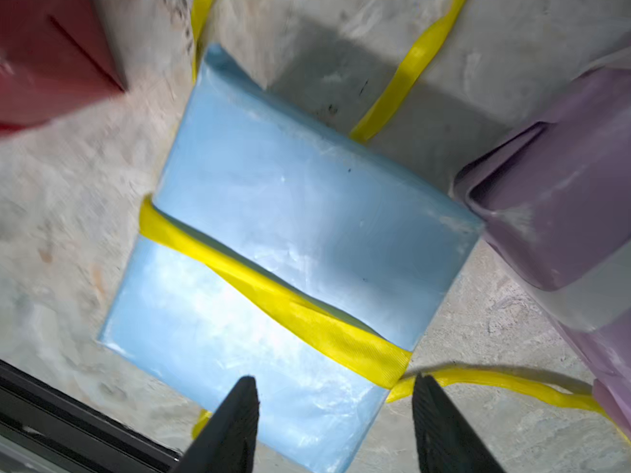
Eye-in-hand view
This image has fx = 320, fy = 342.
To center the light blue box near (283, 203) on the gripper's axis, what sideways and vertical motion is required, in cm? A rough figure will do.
Left: 2 cm, up: 3 cm

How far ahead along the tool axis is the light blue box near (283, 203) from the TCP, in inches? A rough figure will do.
2 in

